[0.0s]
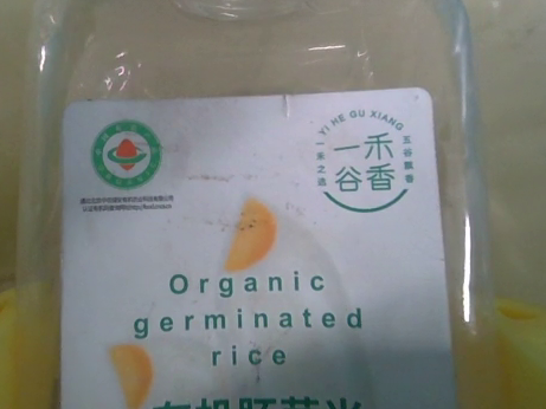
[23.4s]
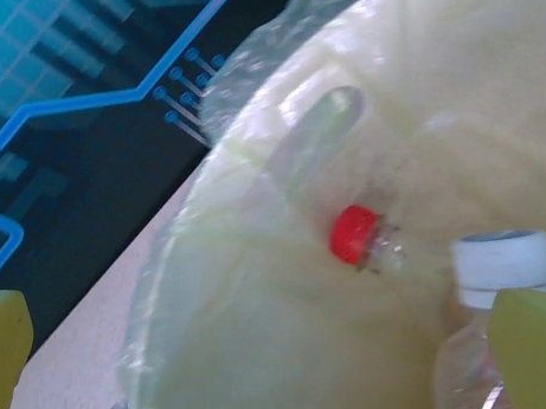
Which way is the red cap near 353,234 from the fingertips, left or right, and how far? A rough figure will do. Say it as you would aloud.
Five centimetres right.
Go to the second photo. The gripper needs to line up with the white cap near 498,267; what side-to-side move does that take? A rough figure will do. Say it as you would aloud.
Eight centimetres right.
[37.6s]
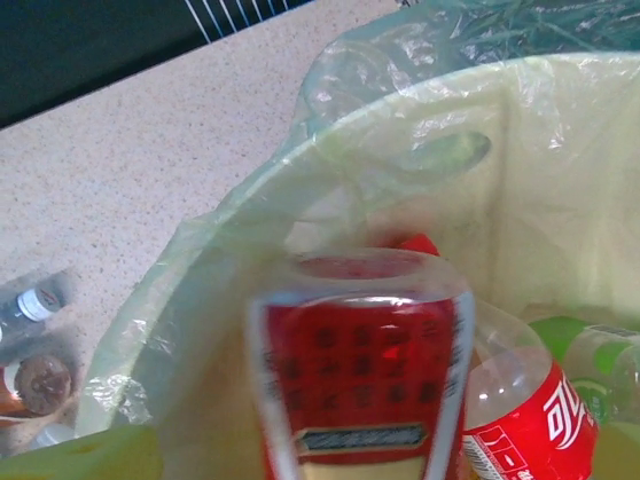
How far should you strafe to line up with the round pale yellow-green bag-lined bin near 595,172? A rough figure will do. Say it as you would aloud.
Nine centimetres right.
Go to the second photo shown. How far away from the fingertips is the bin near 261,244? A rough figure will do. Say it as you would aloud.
Twelve centimetres.
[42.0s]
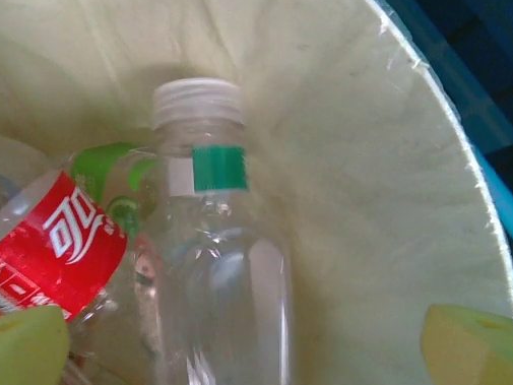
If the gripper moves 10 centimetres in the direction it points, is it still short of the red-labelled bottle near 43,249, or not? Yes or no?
No.
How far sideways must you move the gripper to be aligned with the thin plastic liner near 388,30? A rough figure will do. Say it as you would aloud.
Four centimetres right.
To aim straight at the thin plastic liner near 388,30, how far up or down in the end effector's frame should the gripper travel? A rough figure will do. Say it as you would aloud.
Six centimetres up.
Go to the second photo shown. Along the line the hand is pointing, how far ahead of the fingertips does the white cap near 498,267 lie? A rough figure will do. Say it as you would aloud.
Five centimetres.
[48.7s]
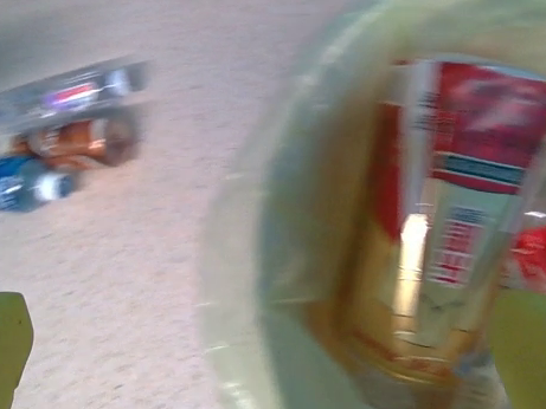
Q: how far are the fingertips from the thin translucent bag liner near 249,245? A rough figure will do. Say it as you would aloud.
Seven centimetres.
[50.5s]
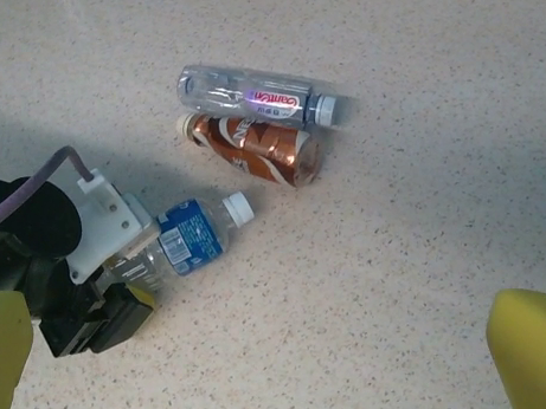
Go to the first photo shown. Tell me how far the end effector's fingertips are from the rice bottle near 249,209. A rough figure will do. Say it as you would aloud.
Three centimetres.
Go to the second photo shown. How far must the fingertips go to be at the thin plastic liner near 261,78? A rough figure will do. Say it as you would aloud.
Thirteen centimetres.
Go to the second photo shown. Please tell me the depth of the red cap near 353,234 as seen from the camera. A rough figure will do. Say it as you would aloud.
Twenty-three centimetres.
